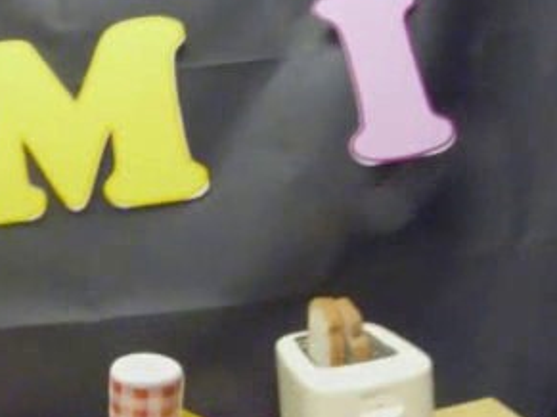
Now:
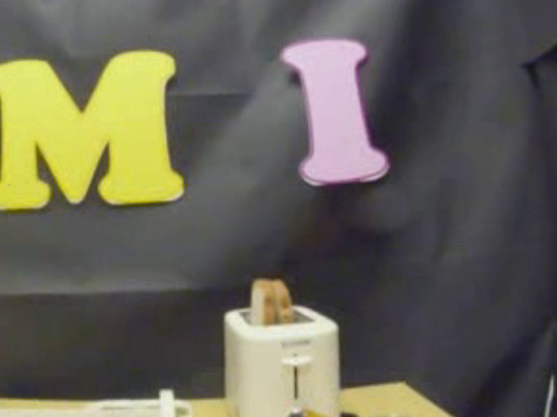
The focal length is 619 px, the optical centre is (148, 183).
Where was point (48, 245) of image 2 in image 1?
[51, 264]
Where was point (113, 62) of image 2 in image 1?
[108, 34]
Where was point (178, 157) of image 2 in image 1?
[199, 144]
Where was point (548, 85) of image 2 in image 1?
out of view
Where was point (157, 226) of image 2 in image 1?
[180, 231]
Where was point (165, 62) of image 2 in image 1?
[171, 28]
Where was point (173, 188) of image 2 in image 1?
[195, 182]
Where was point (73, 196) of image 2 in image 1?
[75, 201]
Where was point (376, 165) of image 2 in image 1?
[440, 135]
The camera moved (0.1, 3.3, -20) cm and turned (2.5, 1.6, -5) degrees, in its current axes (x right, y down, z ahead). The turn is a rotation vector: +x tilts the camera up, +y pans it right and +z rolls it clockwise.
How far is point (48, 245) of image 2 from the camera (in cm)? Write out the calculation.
Same point in image 1: (51, 264)
Lens distortion: too large to triangulate
Estimated depth ~ 104.1 cm
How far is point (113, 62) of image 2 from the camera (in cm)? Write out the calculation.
Same point in image 1: (108, 34)
Lens distortion: too large to triangulate
Estimated depth ~ 109.2 cm
